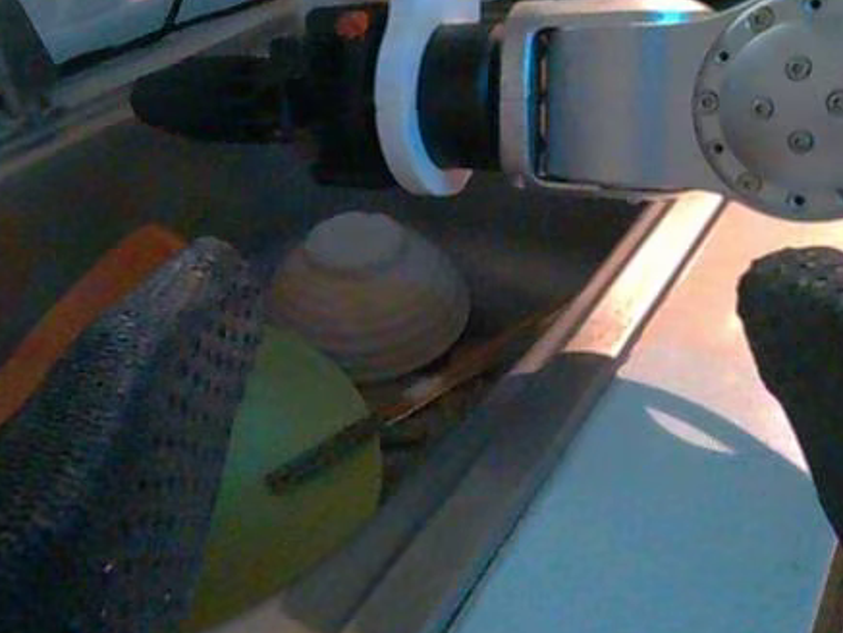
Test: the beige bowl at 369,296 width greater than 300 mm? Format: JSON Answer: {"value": false}
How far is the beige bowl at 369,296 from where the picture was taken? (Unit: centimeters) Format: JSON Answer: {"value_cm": 53.3}
